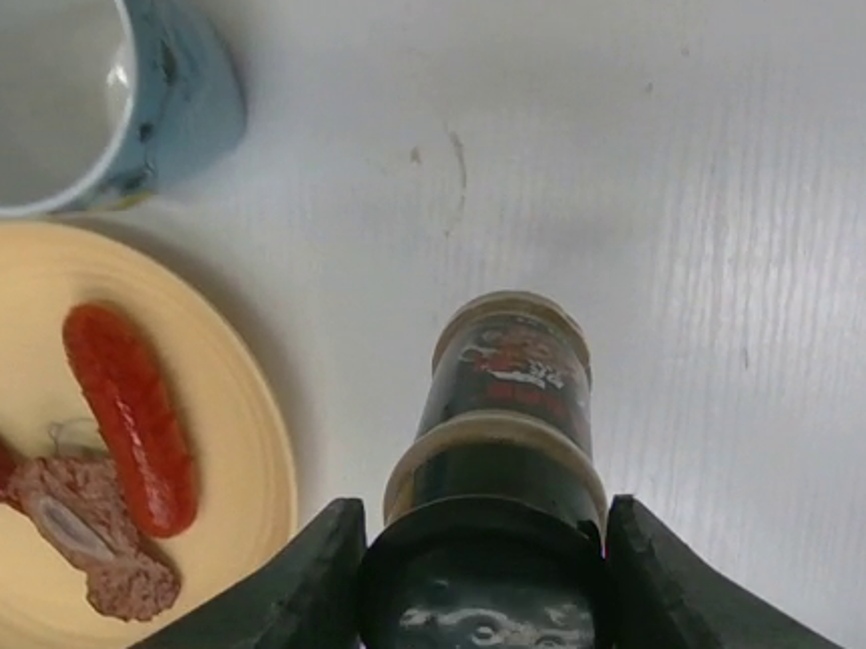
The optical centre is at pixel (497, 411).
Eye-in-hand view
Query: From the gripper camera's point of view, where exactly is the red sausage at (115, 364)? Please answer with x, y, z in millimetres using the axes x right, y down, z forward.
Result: -142, -17, 321
